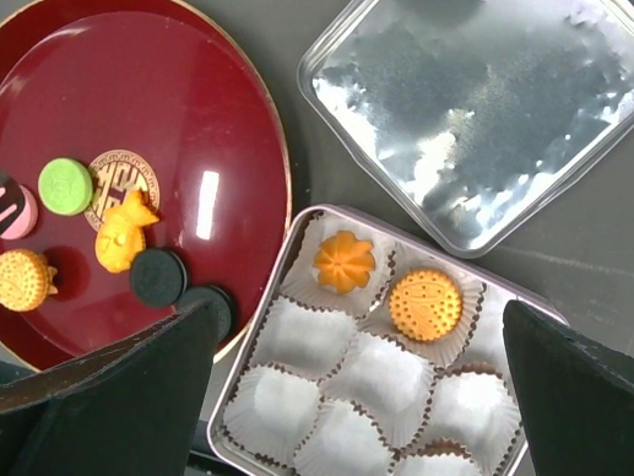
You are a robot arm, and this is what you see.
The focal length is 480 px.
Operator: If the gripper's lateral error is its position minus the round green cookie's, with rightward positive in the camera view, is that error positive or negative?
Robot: positive
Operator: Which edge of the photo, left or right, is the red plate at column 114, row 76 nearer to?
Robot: left
